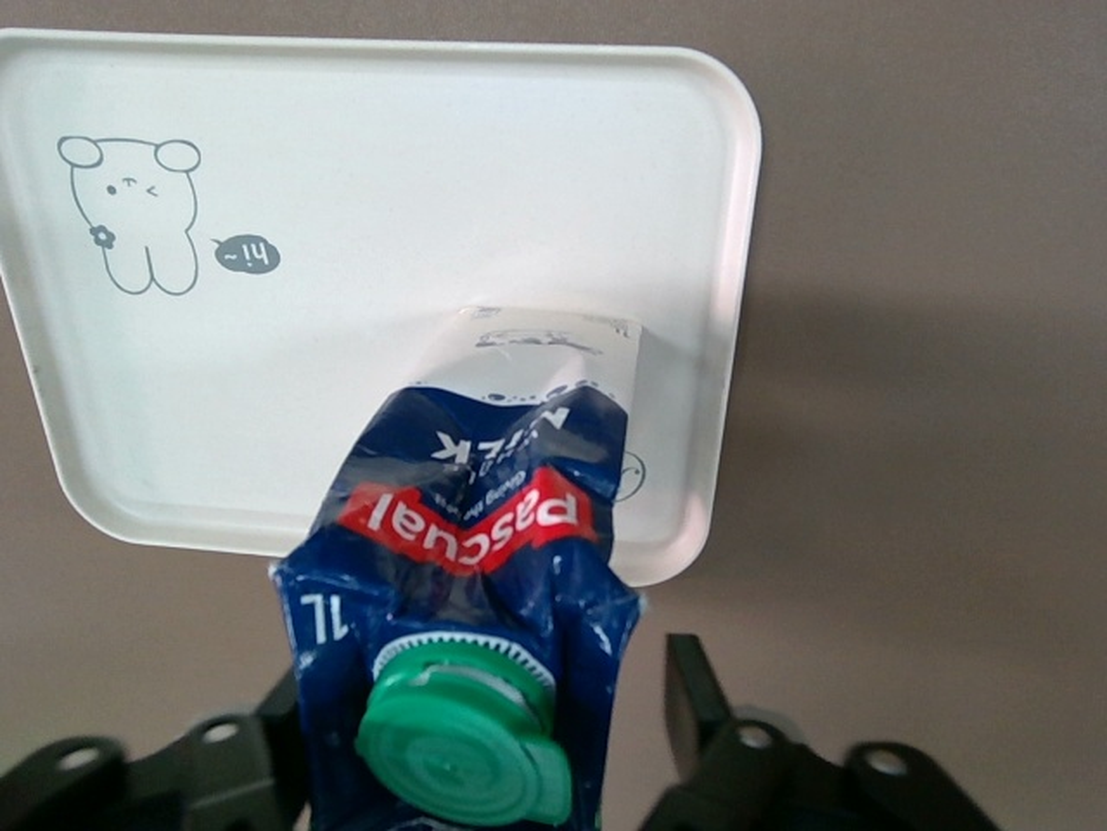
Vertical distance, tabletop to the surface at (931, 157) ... 0.0 cm.
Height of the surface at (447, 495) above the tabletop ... 15.4 cm.
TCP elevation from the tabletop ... 14.5 cm.
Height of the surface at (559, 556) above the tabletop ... 17.6 cm.
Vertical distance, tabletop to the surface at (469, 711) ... 19.8 cm.
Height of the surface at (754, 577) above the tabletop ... 0.0 cm.
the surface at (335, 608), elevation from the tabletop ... 18.7 cm.
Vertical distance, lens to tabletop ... 27.3 cm.
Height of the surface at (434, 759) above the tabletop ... 19.8 cm.
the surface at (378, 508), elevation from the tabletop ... 16.7 cm.
